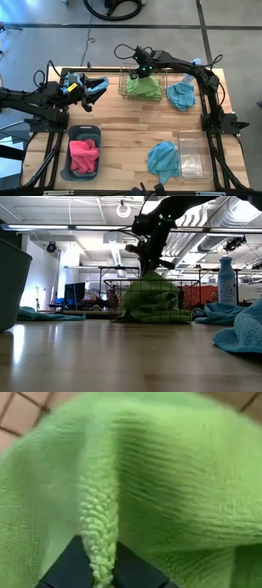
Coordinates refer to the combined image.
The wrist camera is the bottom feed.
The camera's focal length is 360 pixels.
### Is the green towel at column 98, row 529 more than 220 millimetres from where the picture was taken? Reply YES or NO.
NO

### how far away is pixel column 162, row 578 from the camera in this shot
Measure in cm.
Approximately 7.9 centimetres.

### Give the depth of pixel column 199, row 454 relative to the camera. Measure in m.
I'd estimate 0.113 metres.

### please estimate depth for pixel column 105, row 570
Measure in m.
I'd say 0.082 metres.

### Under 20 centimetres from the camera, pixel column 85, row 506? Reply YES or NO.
YES

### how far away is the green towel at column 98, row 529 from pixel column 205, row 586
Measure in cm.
Roughly 5.8 centimetres.

